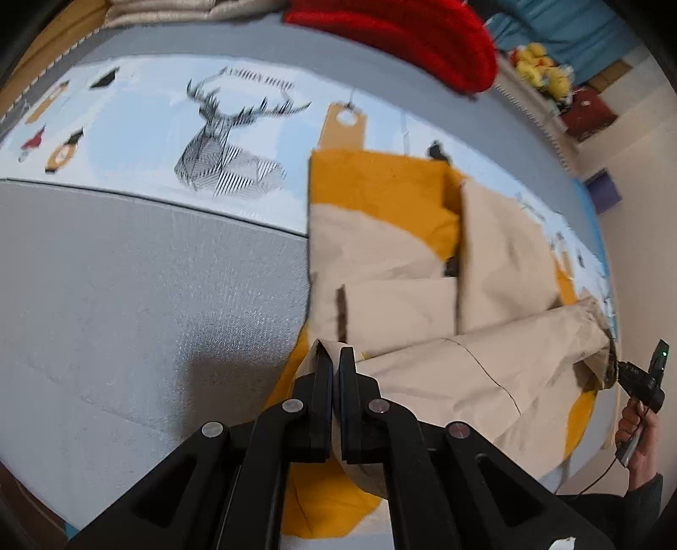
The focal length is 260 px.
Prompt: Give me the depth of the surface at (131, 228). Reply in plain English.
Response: In this image, the depth of the surface at (131, 228) is roughly 17.9 cm.

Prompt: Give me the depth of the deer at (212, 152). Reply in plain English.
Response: In this image, the depth of the deer at (212, 152) is roughly 22.6 cm.

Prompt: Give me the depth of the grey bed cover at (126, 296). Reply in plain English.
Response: In this image, the depth of the grey bed cover at (126, 296) is roughly 16.5 cm.

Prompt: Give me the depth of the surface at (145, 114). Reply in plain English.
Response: In this image, the depth of the surface at (145, 114) is roughly 20.7 cm.

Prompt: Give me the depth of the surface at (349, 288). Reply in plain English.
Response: In this image, the depth of the surface at (349, 288) is roughly 20.7 cm.

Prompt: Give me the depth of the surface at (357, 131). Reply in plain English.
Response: In this image, the depth of the surface at (357, 131) is roughly 30.6 cm.

